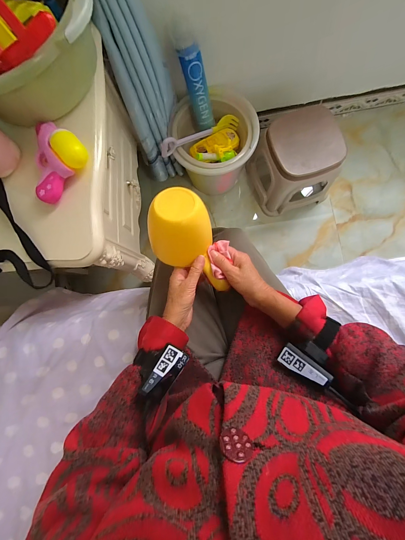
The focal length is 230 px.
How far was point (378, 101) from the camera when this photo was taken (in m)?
0.955

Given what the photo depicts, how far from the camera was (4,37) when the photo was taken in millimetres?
317

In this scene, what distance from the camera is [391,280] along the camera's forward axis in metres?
0.464

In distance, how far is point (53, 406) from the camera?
0.454 meters

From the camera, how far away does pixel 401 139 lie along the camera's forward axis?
3.228 ft

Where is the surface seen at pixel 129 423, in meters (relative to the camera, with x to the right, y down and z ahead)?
(-0.092, 0.194, 0.288)

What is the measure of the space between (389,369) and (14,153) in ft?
2.189

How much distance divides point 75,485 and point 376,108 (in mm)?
1445

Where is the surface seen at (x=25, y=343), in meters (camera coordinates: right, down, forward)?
(-0.355, 0.146, 0.459)

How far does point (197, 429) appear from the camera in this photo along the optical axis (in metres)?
0.228

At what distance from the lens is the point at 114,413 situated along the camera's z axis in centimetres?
29.0

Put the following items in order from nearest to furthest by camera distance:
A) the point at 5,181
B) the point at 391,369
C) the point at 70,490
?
1. the point at 70,490
2. the point at 391,369
3. the point at 5,181

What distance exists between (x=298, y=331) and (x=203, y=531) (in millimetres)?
229

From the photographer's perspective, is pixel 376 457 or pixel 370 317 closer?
pixel 376 457

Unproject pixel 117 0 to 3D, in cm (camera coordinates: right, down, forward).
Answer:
(-16.4, -52.1, 44.1)

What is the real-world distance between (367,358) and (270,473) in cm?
18.8

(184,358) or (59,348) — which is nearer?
(184,358)

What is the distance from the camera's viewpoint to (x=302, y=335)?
31.4cm

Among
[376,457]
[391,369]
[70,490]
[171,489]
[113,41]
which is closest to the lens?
[376,457]

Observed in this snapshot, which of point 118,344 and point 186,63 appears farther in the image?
point 186,63

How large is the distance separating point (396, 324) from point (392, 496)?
400 millimetres

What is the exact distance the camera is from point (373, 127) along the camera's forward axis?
988 mm

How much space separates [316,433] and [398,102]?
133.7cm
